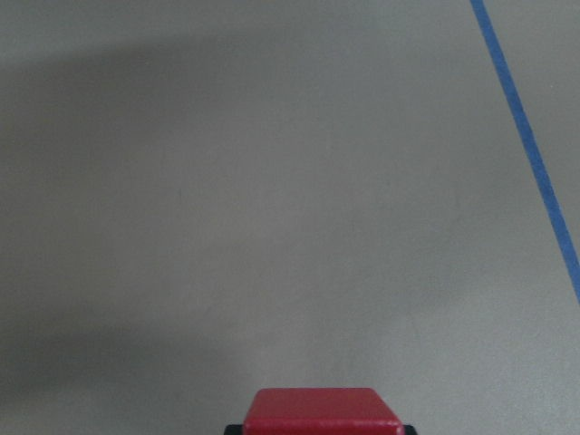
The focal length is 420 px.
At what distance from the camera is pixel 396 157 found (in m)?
0.270

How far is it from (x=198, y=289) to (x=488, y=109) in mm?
226

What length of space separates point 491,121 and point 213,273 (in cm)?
21.0

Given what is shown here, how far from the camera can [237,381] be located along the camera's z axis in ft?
0.741

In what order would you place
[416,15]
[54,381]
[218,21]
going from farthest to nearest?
[416,15] → [218,21] → [54,381]

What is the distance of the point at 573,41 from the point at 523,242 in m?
0.166

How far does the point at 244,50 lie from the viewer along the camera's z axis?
0.272 metres

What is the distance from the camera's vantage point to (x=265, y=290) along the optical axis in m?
0.239

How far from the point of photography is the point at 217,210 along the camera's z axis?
0.246 m

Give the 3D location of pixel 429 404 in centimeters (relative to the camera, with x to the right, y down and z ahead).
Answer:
(7.8, 10.4, 23.8)

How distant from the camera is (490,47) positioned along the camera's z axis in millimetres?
301

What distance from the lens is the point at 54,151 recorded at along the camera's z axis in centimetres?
24.0

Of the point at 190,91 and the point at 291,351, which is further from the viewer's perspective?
the point at 190,91

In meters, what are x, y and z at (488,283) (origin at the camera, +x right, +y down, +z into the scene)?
(0.122, 0.039, 0.260)

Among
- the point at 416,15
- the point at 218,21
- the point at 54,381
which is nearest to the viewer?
the point at 54,381

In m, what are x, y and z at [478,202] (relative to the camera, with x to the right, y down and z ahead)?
(0.121, -0.011, 0.271)

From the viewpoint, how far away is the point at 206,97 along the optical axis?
0.261 meters

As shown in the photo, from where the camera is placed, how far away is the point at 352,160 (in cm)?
26.5

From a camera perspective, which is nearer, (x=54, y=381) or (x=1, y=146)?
(x=54, y=381)

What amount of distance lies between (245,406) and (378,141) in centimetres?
17.6

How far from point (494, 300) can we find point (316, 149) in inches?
5.62

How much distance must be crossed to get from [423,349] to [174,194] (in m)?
0.170

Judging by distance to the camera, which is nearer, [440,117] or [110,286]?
[110,286]
